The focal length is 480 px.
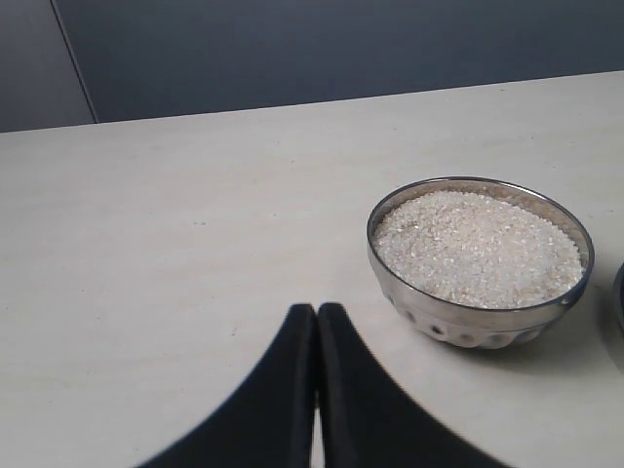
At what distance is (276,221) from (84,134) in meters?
0.346

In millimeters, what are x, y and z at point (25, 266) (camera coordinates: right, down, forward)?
(-246, 47, 419)

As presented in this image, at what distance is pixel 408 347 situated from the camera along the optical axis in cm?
32.2

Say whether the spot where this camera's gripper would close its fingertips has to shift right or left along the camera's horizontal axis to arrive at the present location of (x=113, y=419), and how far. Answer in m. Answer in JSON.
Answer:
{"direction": "left", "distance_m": 0.120}

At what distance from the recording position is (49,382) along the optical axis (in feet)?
1.043

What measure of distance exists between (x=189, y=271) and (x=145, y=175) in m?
0.186

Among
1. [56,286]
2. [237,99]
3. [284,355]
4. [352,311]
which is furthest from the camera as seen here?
[237,99]

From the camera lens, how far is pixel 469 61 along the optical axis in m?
0.908

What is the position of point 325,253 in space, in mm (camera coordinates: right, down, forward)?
(13, 35, 408)

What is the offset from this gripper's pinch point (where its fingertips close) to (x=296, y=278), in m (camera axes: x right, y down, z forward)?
(-0.013, 0.021, 0.265)

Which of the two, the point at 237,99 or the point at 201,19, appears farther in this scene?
the point at 237,99

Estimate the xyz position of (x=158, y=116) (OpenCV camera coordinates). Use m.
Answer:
(-0.294, -0.185, 0.932)

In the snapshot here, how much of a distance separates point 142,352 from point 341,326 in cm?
27.2

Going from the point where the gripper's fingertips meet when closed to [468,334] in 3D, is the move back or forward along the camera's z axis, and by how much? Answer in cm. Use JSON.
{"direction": "forward", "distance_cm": 15.6}

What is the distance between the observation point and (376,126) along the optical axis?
0.602 m

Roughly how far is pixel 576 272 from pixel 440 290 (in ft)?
0.274

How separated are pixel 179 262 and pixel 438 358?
8.78 inches

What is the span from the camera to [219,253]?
0.416 m

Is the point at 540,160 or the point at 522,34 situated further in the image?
the point at 522,34

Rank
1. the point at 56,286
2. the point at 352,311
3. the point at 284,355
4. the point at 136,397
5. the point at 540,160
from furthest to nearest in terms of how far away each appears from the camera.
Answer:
the point at 540,160, the point at 56,286, the point at 352,311, the point at 136,397, the point at 284,355

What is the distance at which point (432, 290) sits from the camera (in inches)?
10.97

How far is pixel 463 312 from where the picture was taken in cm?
26.1

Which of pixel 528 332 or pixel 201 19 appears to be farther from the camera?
pixel 201 19

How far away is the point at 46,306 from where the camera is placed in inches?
14.84

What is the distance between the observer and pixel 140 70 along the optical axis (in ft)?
2.891

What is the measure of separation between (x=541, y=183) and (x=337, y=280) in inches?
9.37

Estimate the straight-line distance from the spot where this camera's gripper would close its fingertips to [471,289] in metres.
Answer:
0.185
